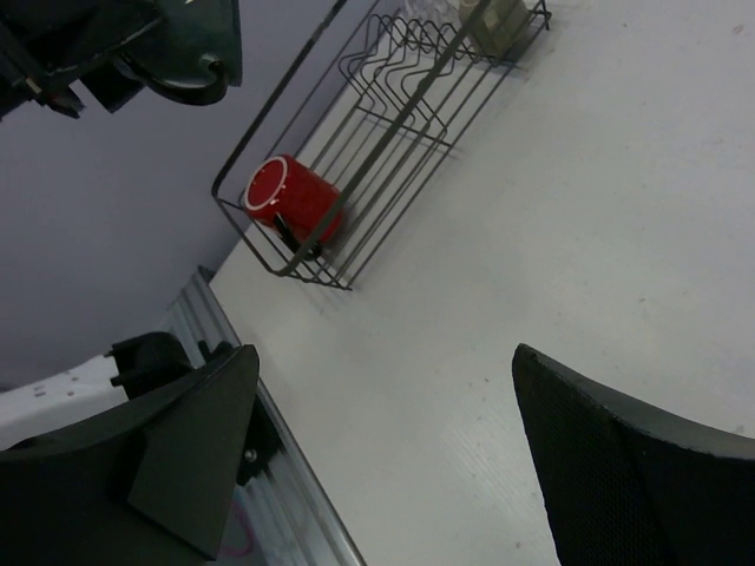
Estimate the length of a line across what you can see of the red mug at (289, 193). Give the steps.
Actual span: about 7.9 cm
Endpoints: (265, 224), (308, 169)
Span in pixels = sqrt((308 - 265)^2 + (224 - 169)^2) = 70 px
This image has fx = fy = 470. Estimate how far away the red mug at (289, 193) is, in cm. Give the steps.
Distance = focal length * actual span / span in pixels = 470 * 7.9 / 70 = 53.0 cm
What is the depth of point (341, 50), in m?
0.713
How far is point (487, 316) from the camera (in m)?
0.410
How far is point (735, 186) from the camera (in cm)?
32.6
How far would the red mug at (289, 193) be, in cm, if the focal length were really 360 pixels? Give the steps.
Distance = focal length * actual span / span in pixels = 360 * 7.9 / 70 = 40.6 cm
